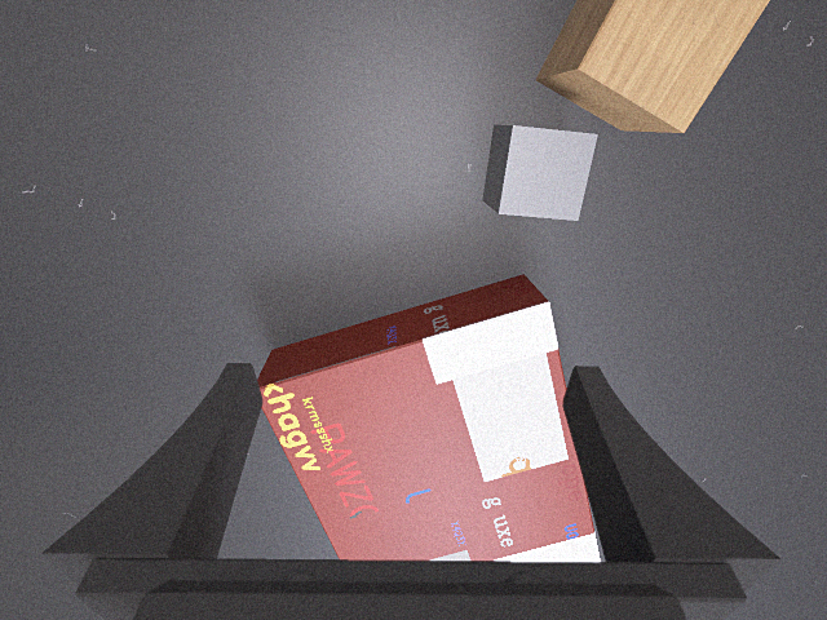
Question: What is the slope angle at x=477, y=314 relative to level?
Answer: roughly 90°

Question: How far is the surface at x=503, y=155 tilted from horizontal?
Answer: roughly 89°

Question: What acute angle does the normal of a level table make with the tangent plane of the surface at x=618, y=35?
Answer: roughly 90°

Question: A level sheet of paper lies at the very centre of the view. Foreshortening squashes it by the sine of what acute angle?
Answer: roughly 68°

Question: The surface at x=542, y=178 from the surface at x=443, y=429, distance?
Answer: roughly 11.2cm

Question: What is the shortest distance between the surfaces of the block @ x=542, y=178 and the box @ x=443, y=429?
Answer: roughly 3.2cm

